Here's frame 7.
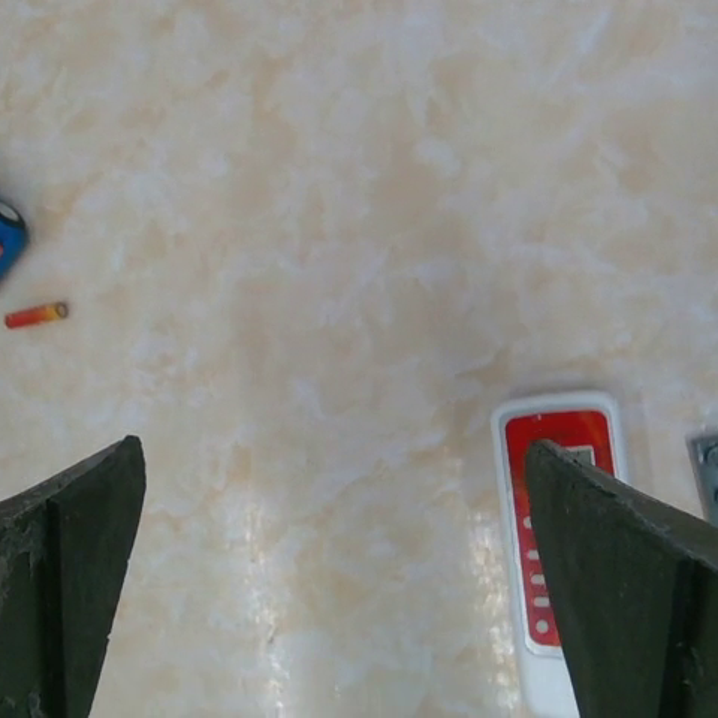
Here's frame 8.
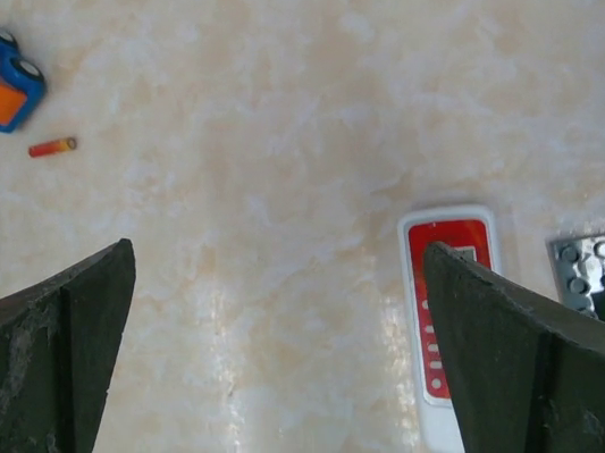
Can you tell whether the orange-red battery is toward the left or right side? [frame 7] left
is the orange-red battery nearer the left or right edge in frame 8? left
